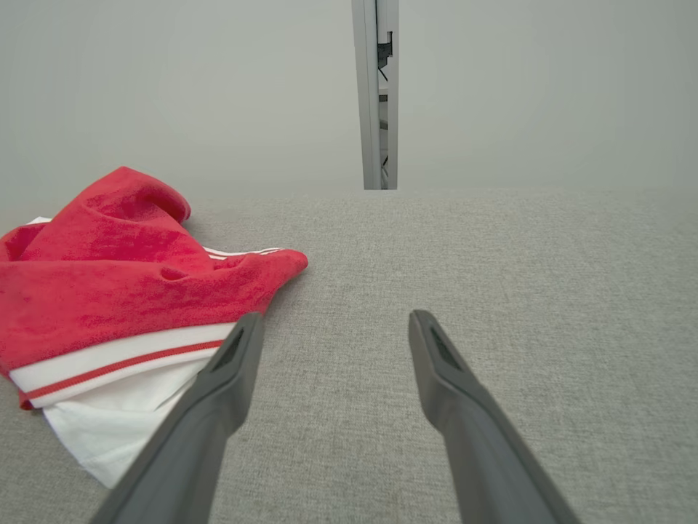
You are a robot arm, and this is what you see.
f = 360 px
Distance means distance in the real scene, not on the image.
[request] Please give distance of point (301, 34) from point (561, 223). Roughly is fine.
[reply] The distance of point (301, 34) from point (561, 223) is about 51 centimetres.
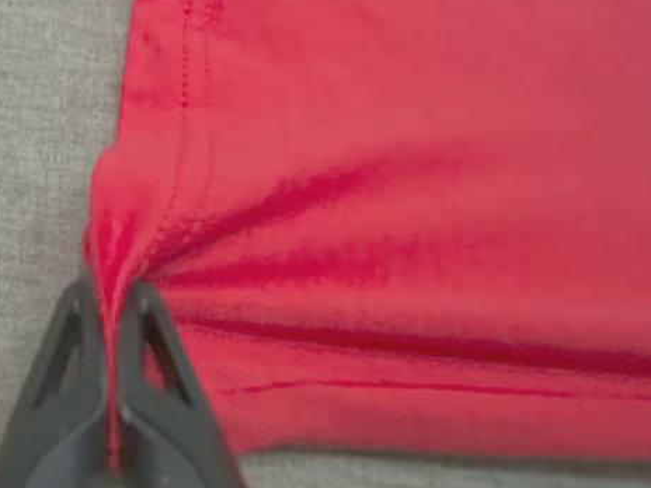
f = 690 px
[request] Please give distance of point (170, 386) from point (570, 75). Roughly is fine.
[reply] The distance of point (170, 386) from point (570, 75) is about 15 centimetres.
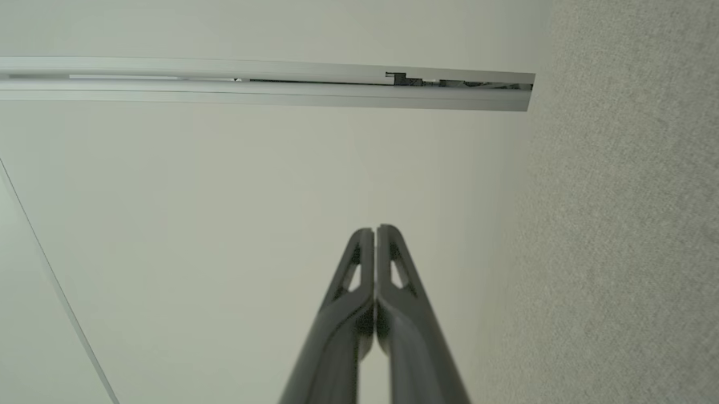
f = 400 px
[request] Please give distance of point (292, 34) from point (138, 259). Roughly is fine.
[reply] The distance of point (292, 34) from point (138, 259) is about 52 centimetres.
